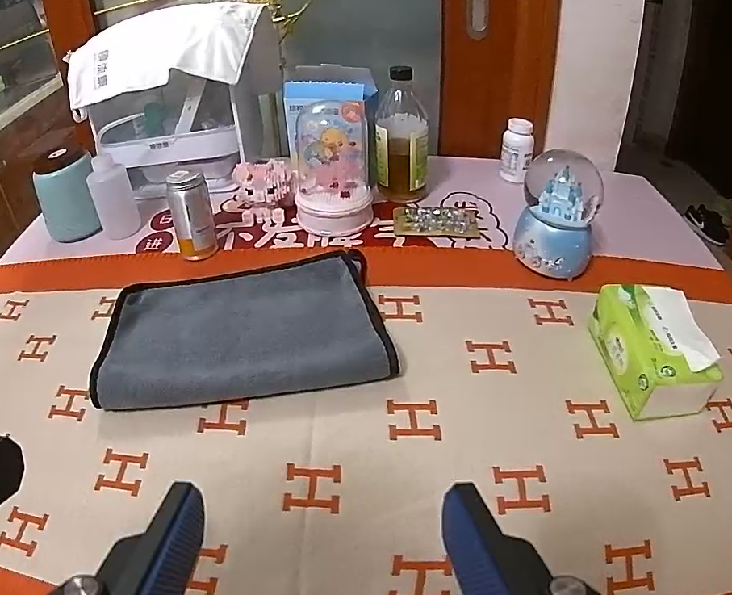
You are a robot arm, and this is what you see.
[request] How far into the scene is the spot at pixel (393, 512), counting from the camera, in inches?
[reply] 14.2 inches.
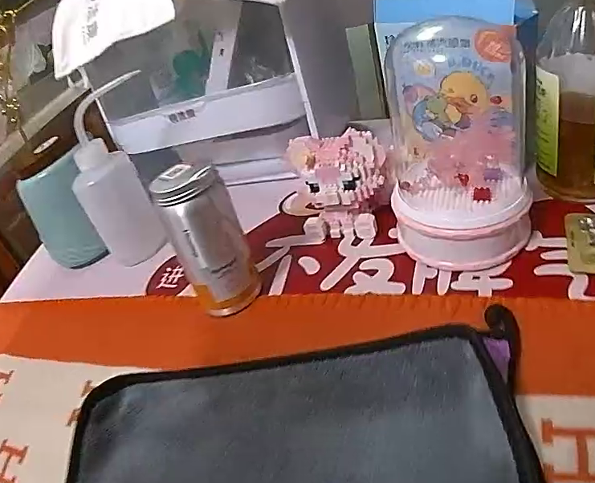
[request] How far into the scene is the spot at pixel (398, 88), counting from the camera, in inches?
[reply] 12.2 inches.
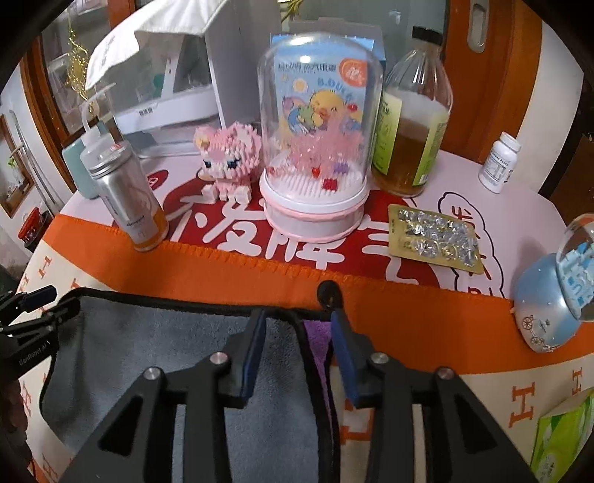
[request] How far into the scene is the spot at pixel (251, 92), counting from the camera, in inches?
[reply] 10.7 inches.
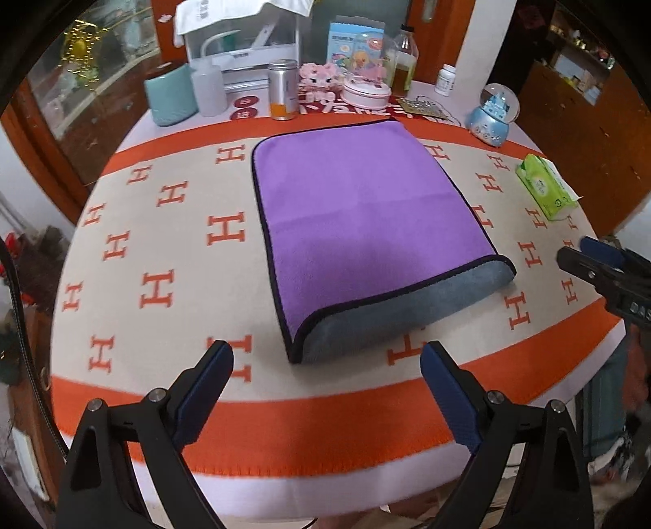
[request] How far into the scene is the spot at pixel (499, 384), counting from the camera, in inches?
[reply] 8.4 inches.
